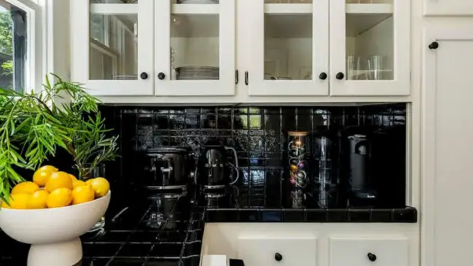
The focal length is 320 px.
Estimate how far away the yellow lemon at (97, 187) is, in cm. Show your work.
Endpoints: (94, 177), (105, 195)
Real size ~ 5.2 cm
Apparent size = sqrt((105 - 94)**2 + (195 - 177)**2) = 21 px
Distance from the camera = focal length * real size / apparent size = 320 * 5.2 / 21 = 79.2 cm
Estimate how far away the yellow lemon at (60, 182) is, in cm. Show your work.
Endpoints: (46, 182), (72, 182)
Real size ~ 6.2 cm
Apparent size = 72 - 46 = 26 px
Distance from the camera = focal length * real size / apparent size = 320 * 6.2 / 26 = 76.3 cm
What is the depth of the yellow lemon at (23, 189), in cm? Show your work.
Endpoints: (12, 188), (39, 188)
Real size ~ 6.1 cm
Apparent size = 39 - 12 = 27 px
Distance from the camera = focal length * real size / apparent size = 320 * 6.1 / 27 = 72.3 cm
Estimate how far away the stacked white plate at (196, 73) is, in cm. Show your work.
Endpoints: (175, 72), (219, 72)
Real size ~ 17.6 cm
Apparent size = 219 - 175 = 44 px
Distance from the camera = focal length * real size / apparent size = 320 * 17.6 / 44 = 128.0 cm
